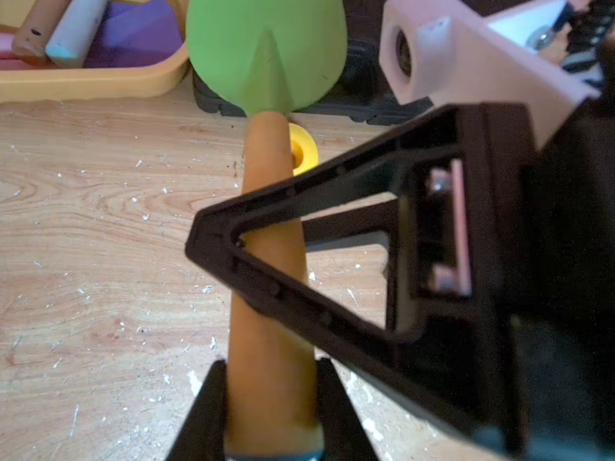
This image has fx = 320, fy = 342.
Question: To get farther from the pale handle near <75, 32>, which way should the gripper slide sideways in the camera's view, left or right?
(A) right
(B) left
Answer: A

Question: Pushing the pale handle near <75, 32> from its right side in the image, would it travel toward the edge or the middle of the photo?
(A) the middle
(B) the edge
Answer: B

